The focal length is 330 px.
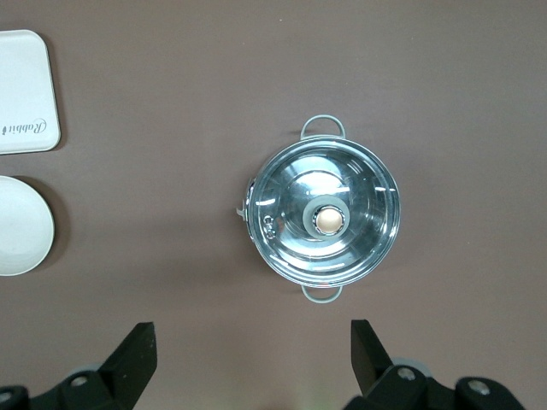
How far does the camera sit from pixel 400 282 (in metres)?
0.673

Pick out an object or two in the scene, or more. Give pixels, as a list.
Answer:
- glass lid [323, 219]

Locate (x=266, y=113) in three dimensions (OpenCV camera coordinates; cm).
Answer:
(-1.8, -17.8, 63.1)

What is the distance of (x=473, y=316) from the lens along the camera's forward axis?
0.682 m

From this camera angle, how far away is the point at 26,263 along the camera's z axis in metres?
0.658

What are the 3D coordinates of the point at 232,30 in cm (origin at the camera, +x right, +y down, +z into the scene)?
(-8.0, -32.8, 61.2)

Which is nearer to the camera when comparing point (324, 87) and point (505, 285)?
point (324, 87)

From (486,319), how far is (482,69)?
1.641 feet

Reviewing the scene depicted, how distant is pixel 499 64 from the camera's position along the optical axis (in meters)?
0.618

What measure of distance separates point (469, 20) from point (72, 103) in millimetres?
765

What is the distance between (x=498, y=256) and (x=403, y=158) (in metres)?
0.284

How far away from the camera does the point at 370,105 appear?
0.629 meters

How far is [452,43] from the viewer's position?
0.613m

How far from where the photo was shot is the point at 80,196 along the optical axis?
2.140 feet

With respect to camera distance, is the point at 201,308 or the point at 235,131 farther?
the point at 201,308

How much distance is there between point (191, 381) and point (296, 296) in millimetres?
293

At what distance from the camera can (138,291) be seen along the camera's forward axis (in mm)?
677
